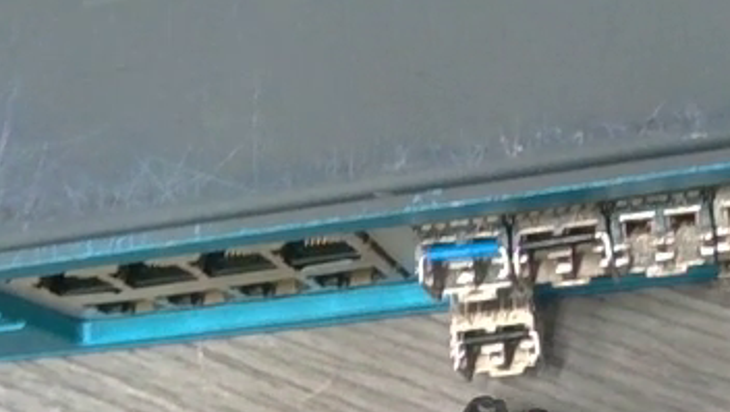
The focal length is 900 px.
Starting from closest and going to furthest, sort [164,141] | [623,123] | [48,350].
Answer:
[623,123]
[164,141]
[48,350]

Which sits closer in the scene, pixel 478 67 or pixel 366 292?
pixel 478 67

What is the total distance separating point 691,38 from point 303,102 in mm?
56

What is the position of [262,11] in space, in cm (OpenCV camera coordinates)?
(-1.5, -2.9, 14.5)

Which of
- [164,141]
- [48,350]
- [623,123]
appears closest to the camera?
[623,123]

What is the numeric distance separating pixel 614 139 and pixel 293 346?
0.076 meters

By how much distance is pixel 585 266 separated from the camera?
13.0 cm

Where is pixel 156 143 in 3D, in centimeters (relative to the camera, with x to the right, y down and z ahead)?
(-3.0, -0.9, 14.2)

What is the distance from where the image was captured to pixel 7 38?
159 millimetres

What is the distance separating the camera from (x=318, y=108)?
136mm

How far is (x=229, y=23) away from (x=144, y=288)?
4.5 centimetres

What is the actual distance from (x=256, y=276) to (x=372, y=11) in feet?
0.149

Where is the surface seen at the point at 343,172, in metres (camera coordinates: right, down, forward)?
(-0.002, -0.004, 0.131)

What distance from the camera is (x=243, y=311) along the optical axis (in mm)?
167

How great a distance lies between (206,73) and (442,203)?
0.044 m

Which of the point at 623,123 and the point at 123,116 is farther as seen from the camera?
the point at 123,116

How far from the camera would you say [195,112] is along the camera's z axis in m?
0.142

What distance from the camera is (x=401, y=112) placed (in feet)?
0.430

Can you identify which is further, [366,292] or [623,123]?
[366,292]

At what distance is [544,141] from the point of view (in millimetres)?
122

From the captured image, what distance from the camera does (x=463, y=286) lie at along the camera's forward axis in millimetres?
133

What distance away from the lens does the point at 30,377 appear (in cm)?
18.7
